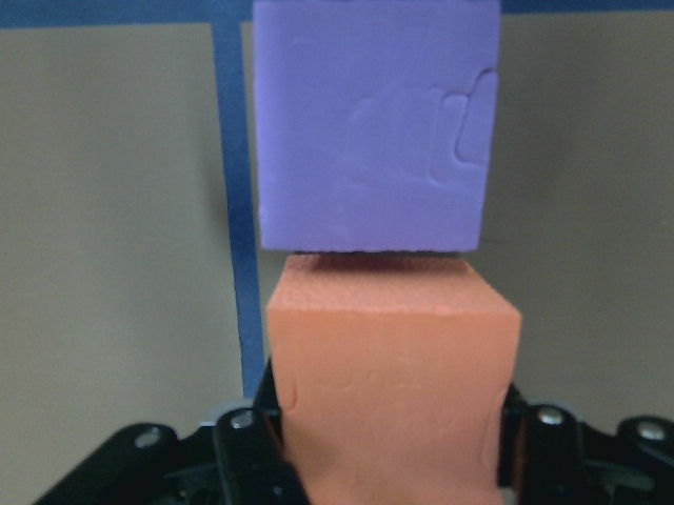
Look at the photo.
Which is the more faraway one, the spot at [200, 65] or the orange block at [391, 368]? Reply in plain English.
Probably the spot at [200, 65].
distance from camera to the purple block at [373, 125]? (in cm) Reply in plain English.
I'd estimate 12 cm.
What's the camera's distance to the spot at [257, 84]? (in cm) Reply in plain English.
Somewhere near 12 cm.
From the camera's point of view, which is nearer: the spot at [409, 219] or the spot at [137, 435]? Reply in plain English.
The spot at [137, 435] is closer to the camera.
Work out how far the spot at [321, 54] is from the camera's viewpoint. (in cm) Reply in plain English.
11 cm from the camera.
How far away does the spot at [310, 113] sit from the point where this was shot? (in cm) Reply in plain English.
Estimated at 12 cm.
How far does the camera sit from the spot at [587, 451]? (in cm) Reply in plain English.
10 cm or so.
